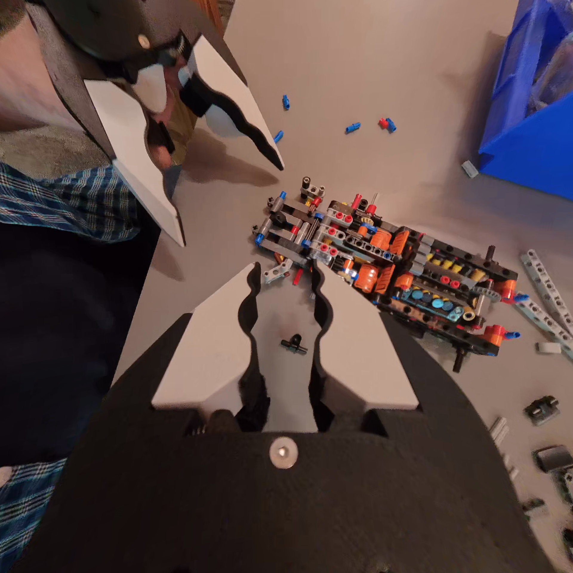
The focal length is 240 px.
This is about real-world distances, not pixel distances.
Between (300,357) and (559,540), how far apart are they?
239 mm

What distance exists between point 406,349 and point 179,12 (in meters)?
0.241

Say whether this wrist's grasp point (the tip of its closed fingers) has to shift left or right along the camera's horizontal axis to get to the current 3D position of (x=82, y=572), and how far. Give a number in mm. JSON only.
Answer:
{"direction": "left", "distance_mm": 31}

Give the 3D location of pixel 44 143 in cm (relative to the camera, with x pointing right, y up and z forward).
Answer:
(-114.0, 67.0, 113.0)

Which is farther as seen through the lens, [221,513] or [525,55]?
[525,55]

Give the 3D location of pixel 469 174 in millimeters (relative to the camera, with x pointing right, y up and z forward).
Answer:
(182, 111, 239)

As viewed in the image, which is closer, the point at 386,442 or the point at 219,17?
the point at 386,442

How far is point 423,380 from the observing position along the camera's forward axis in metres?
0.068

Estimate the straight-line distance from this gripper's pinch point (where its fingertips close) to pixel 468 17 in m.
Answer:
0.384

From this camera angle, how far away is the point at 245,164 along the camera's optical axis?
247 mm

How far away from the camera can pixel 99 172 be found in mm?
360

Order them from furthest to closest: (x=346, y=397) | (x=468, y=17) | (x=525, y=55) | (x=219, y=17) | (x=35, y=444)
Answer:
(x=219, y=17) > (x=468, y=17) > (x=525, y=55) > (x=35, y=444) > (x=346, y=397)

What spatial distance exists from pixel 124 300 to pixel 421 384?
0.255 m

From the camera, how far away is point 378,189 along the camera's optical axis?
0.241 meters

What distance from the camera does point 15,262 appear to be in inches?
6.72

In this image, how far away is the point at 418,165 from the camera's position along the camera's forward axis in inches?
9.65

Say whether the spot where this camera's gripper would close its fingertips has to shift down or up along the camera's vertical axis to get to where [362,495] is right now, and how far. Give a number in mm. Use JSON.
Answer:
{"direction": "down", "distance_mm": 53}

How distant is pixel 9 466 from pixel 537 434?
0.390m

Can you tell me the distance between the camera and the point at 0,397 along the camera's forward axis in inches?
6.01

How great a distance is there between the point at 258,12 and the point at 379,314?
0.389 m

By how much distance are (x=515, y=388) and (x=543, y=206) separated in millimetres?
177

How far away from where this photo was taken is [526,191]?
9.37 inches

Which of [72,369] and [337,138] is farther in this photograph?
[337,138]

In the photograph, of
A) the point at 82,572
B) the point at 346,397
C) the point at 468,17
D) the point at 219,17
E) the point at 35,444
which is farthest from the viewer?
the point at 219,17

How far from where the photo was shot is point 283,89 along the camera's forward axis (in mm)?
263

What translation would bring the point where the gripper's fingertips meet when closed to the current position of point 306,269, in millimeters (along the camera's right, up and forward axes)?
(18, 1, 74)

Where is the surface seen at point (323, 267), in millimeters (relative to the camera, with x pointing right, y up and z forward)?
(19, 10, 124)
